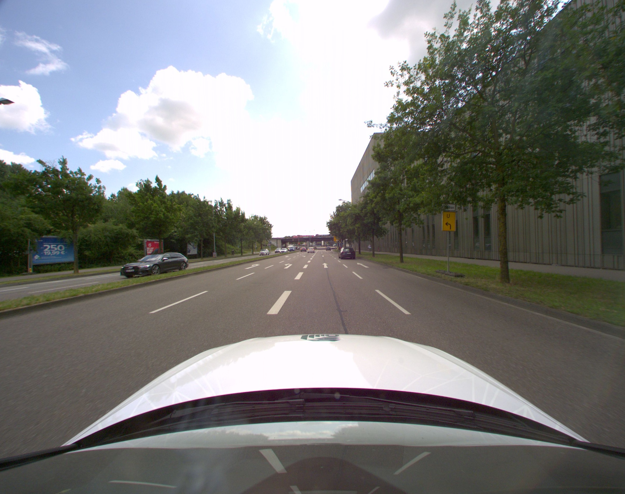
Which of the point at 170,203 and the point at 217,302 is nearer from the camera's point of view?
the point at 217,302

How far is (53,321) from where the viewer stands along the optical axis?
194 inches

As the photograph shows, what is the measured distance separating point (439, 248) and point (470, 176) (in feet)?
63.8

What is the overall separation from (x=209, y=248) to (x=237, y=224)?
1149 centimetres

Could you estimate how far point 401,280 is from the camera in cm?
1035

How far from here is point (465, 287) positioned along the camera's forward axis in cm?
801

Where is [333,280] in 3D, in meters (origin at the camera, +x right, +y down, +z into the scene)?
(0.74, 1.54, 10.54)

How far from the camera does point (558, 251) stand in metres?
13.0

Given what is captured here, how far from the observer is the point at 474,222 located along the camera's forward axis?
19.9m

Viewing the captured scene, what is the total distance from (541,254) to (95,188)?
108 ft

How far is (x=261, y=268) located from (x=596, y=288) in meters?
15.9

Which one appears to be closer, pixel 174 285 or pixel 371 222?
pixel 174 285

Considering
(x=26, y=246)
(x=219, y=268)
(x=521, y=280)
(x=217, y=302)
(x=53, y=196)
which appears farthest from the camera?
(x=26, y=246)

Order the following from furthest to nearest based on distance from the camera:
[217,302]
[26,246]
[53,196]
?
1. [26,246]
2. [53,196]
3. [217,302]

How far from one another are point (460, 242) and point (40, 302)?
2616 centimetres

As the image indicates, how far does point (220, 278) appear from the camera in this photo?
37.9 feet

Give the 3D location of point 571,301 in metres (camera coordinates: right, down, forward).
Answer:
(6.01, 1.30, 5.51)

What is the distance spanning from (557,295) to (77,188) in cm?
2849

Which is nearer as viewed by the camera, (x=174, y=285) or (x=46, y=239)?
(x=174, y=285)

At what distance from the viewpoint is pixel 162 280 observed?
34.4ft

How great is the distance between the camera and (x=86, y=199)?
18563mm

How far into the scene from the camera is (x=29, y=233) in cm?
2037

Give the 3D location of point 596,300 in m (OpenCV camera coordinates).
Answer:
(6.53, 1.25, 5.45)
